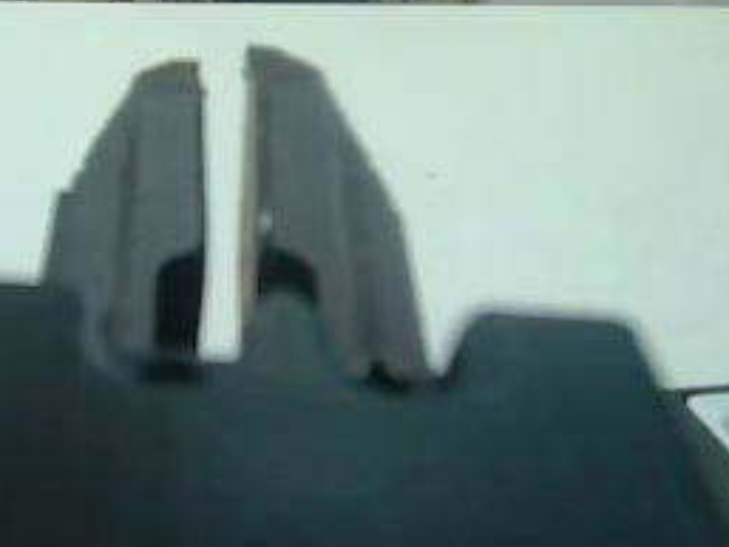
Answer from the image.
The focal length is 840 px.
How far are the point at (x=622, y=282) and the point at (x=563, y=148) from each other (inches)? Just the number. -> 5.2
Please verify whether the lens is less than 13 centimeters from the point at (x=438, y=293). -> No
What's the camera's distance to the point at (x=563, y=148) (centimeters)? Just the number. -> 45.0
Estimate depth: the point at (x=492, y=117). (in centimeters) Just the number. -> 48.4
